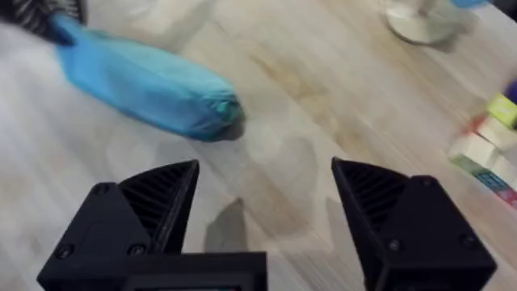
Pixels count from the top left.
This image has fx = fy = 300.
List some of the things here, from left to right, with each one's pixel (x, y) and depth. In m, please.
- clear glass: [422, 22], 0.402 m
- colorful puzzle cube: [472, 153], 0.332 m

